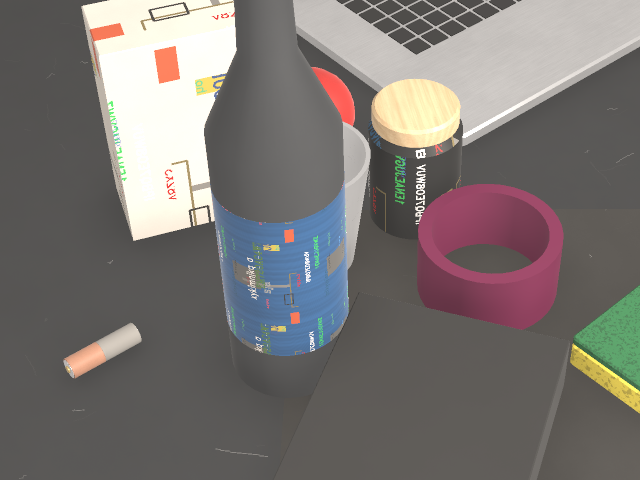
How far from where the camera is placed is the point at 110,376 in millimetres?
834

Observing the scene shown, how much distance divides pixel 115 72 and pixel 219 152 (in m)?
0.160

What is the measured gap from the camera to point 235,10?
0.654 metres

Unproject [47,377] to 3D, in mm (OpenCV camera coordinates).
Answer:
(-174, 88, 835)

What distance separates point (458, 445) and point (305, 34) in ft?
1.515

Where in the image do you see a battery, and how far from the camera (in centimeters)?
(102, 350), 83.3 centimeters

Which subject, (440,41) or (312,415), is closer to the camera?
(312,415)

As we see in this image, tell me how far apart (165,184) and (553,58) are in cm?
34.2

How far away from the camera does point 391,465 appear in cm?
72.3

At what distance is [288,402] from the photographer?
81.2 centimetres

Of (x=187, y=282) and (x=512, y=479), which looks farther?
(x=187, y=282)

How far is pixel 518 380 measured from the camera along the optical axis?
763 millimetres

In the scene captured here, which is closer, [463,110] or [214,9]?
[214,9]

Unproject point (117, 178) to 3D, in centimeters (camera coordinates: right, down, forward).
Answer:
(-14.3, -4.3, 92.4)

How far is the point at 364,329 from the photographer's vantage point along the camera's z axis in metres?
0.796

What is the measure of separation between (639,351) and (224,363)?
0.852ft

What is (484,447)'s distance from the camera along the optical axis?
730 millimetres

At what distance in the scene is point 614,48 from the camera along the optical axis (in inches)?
41.18
